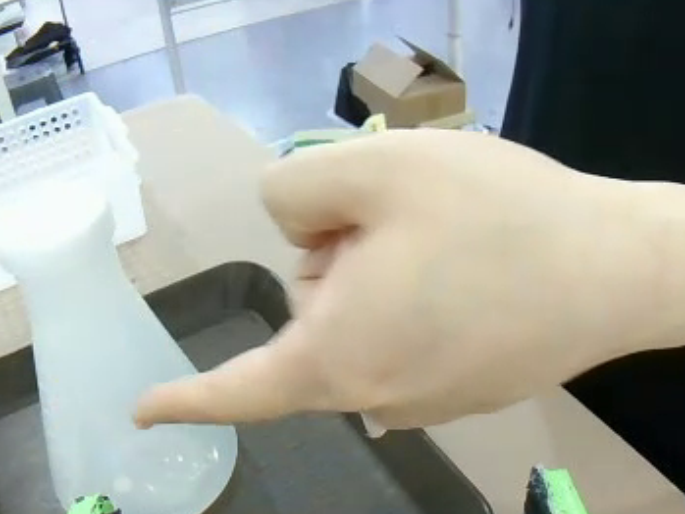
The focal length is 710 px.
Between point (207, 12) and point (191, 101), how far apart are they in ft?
13.09

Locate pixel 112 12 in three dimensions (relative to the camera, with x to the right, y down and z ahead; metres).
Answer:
(-1.605, -1.773, 4.728)

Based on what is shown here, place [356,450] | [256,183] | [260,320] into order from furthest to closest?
1. [256,183]
2. [260,320]
3. [356,450]

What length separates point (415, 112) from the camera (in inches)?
82.46

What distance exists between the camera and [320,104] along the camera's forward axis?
2.99m

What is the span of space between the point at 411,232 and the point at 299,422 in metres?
0.24

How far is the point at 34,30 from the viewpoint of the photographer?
3.91 m

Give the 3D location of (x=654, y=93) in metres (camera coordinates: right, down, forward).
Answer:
(0.156, -0.085, 0.331)

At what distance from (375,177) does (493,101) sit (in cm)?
276.8

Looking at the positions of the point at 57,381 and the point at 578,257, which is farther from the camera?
the point at 57,381

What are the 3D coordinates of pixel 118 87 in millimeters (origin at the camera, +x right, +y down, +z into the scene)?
(-1110, -871, 3414)

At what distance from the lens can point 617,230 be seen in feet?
0.60

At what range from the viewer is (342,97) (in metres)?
2.35

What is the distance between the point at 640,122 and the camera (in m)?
0.35

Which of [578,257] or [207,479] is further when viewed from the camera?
[207,479]

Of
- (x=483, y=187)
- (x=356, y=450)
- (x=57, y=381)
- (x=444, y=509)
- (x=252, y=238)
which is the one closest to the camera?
(x=483, y=187)

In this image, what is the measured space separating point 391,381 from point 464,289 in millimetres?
32

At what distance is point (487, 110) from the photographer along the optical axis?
2.74 m

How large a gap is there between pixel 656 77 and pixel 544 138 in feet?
0.31

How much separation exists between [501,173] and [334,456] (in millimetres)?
234

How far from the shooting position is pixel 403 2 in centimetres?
425.0

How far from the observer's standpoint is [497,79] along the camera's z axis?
3.01 metres

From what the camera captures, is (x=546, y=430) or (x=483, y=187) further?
(x=546, y=430)
